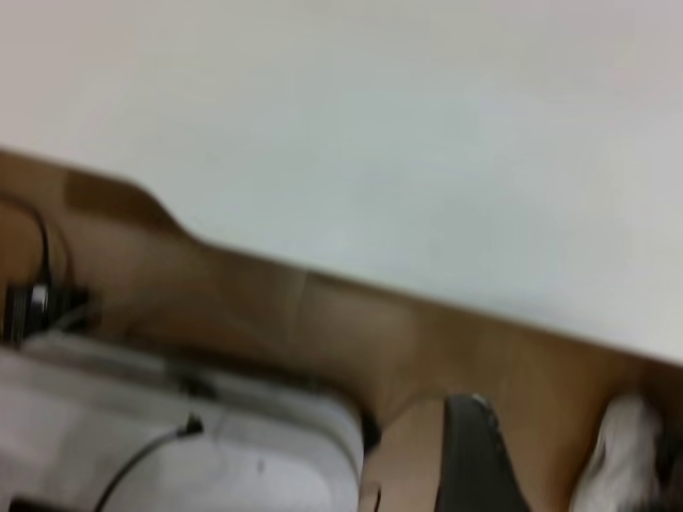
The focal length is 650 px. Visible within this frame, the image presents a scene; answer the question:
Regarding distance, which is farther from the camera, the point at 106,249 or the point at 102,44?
the point at 106,249

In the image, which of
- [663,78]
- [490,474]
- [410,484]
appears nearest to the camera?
[490,474]

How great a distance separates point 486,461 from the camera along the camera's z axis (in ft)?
0.320

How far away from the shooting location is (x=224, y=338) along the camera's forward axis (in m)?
0.789

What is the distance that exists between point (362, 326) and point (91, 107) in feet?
1.414

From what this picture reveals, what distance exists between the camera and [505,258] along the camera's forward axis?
1.339ft

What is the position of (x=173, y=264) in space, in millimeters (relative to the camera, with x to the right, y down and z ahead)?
(-199, 3, 795)

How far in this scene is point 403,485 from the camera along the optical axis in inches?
30.24

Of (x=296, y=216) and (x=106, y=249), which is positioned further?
(x=106, y=249)

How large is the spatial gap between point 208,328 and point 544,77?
518 millimetres

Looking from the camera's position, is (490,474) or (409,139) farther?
(409,139)

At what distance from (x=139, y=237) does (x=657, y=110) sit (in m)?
0.597

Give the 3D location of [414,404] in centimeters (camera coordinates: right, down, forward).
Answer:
(9.3, 16.9, 76.5)

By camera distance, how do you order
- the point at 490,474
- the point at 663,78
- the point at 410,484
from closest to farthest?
the point at 490,474 < the point at 663,78 < the point at 410,484

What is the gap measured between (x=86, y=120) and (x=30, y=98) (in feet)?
0.130

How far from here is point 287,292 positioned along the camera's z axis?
77.6 centimetres

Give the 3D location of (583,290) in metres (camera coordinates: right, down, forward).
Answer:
(0.153, 0.018, 0.406)

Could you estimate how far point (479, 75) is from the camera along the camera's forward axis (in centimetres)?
40.6

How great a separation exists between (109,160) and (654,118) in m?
0.343

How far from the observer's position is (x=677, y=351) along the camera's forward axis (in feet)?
1.318

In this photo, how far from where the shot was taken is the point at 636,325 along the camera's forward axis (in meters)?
0.404

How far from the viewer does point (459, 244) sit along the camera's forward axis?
410mm

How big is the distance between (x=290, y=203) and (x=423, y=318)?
38.0 cm
